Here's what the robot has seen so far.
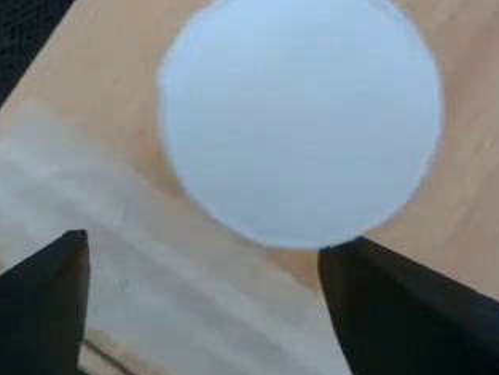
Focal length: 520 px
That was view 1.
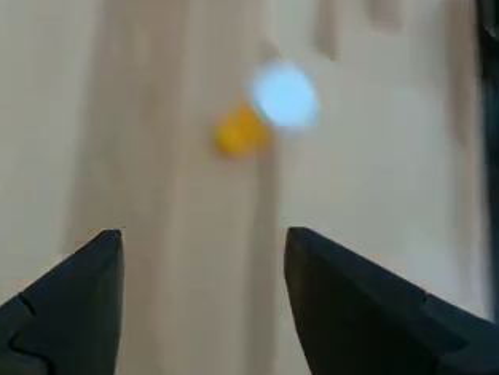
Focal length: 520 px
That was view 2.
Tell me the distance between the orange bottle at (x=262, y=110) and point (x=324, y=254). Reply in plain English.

That's roughly 13.2 centimetres.

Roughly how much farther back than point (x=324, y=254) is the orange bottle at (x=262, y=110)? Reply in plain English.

Looks like 12.4 centimetres.

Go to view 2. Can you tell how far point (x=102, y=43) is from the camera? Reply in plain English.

Its depth is about 25.0 centimetres.

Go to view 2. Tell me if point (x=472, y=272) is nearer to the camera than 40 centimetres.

yep

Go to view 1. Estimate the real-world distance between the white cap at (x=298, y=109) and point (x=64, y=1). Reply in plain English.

Straight line: 53.5 centimetres.

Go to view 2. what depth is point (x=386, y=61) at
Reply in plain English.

It's 32.1 centimetres away.

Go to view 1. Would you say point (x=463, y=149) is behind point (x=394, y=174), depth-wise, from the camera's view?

yep

